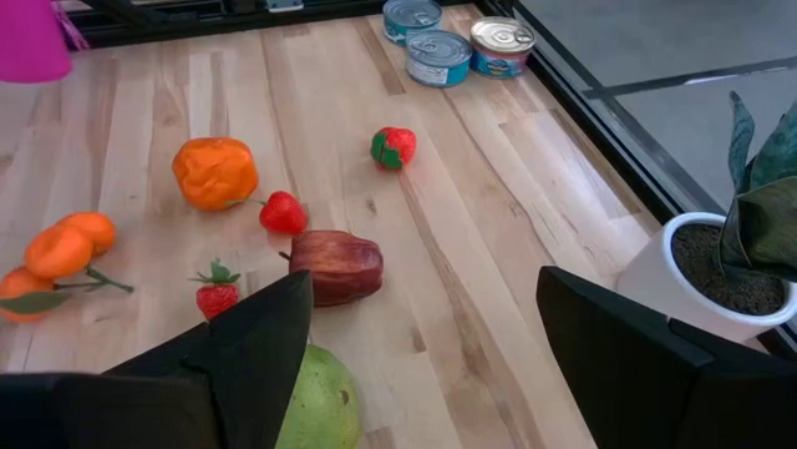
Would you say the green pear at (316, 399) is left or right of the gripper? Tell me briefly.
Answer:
Going by the photo, left.
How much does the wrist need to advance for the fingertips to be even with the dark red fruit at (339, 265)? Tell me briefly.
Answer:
0.18 m or so.
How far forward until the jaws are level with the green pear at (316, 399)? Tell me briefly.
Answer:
Roughly 0.09 m ahead of the tips.
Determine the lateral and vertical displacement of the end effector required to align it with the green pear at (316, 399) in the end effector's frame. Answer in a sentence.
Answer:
To line the gripper up with the green pear at (316, 399) in its own frame, it should move 0.06 m to the left and 0.13 m down.
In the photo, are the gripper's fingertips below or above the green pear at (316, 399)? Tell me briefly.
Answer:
The gripper's fingertips appear above the green pear at (316, 399) in the photo.
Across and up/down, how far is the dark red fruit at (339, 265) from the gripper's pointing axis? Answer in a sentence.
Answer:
The in-plane displacement from the gripper axis to the dark red fruit at (339, 265) amounts to 0.05 m to the left and 0.08 m down.
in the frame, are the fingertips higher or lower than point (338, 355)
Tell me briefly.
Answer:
In the frame, the fingertips appear higher than point (338, 355).
